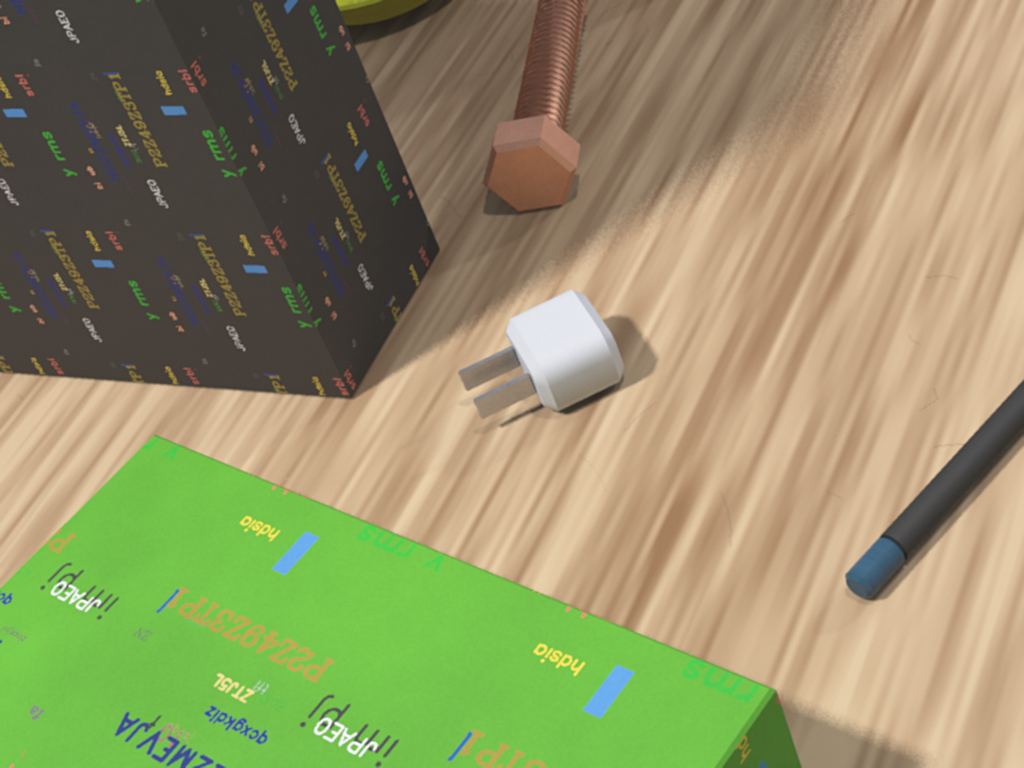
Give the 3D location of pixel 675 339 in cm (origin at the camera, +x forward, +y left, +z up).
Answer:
(46.2, -4.3, 1.2)

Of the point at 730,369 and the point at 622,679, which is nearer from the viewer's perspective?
the point at 622,679

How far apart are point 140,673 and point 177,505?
0.161 feet

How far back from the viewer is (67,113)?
441mm

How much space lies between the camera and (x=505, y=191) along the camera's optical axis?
1.695 feet

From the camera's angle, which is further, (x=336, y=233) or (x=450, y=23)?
(x=450, y=23)

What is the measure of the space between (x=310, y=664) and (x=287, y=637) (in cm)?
1.0

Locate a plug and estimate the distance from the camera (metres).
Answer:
(549, 357), 0.445 metres

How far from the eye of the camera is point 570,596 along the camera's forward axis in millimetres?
409

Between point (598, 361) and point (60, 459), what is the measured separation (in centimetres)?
16.3

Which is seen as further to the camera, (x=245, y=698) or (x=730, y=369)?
(x=730, y=369)

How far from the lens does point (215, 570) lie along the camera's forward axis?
39.2 cm

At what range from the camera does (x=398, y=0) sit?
0.607 m

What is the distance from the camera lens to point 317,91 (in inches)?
18.11

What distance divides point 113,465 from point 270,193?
100mm

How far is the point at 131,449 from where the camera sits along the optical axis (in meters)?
0.497

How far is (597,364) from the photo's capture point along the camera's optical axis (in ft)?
1.463

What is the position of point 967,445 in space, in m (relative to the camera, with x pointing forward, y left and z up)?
(0.396, -0.102, -0.014)
